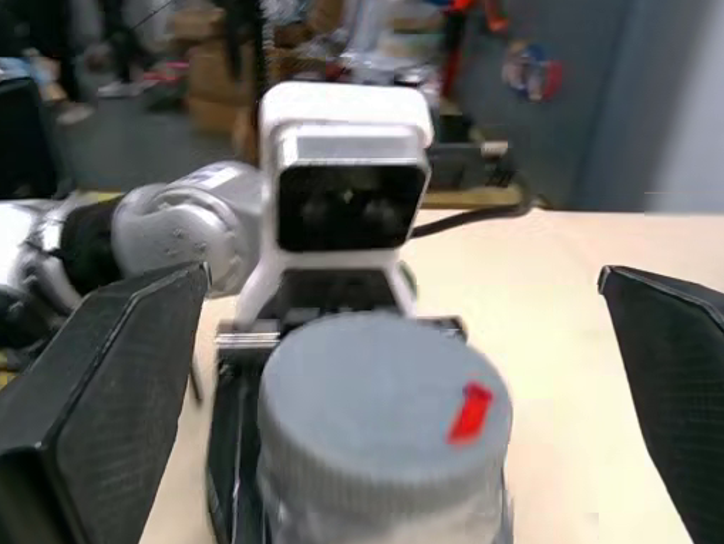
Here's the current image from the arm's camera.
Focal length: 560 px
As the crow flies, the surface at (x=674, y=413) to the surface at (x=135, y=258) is 26.1 centimeters.
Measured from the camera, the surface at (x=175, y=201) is 27.8 centimeters away.
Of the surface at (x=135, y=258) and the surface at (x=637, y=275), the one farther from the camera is the surface at (x=135, y=258).
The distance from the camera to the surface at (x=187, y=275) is 9.4 centimeters.
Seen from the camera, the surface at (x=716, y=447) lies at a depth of 6.9 centimeters.
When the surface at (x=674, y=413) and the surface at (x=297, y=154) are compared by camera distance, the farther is the surface at (x=297, y=154).
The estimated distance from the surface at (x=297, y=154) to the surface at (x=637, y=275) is 9.1 centimeters.
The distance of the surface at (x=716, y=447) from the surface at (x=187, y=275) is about 8.0 centimeters.
